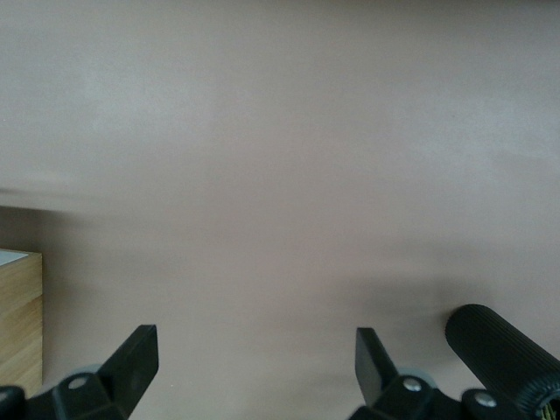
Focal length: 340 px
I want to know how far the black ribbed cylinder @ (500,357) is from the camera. 44.7 cm
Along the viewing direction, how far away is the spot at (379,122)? 52.4 cm
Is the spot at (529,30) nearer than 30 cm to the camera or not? Nope
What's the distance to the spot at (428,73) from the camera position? 51.1 cm
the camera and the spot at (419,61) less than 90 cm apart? Yep
